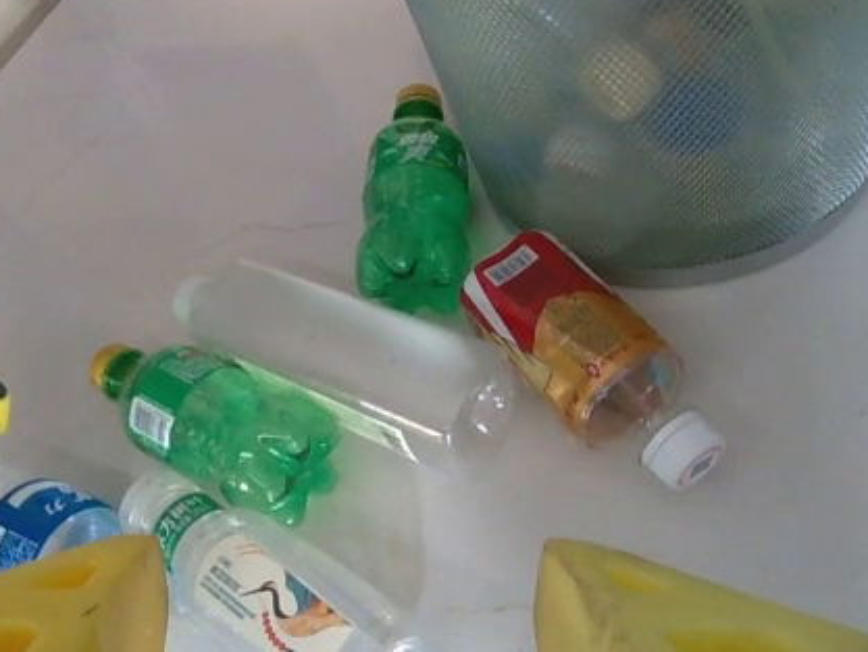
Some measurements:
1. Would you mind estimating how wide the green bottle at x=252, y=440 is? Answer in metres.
0.059 m.
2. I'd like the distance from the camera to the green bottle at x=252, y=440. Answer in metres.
0.385 m.
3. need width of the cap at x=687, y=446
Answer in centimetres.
2.8 cm.
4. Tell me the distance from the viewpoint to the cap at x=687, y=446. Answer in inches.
12.7 in.
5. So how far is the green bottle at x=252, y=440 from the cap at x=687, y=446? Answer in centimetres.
18.9 cm.
